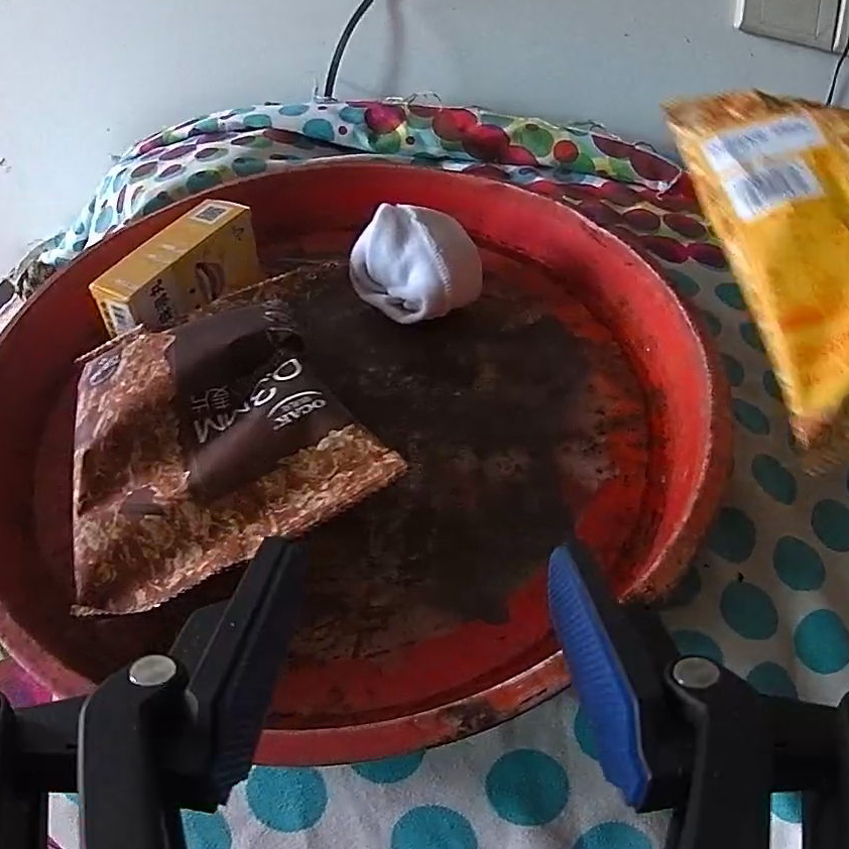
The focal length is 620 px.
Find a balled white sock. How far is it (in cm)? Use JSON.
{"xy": [416, 277], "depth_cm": 27.9}
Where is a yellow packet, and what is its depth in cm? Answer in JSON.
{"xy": [828, 264], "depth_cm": 16.4}
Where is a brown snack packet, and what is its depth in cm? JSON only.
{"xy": [212, 457], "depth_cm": 19.4}
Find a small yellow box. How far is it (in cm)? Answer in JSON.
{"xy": [175, 280], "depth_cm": 26.4}
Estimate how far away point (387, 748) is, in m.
0.127
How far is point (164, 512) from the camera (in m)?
0.181
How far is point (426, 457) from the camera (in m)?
0.242
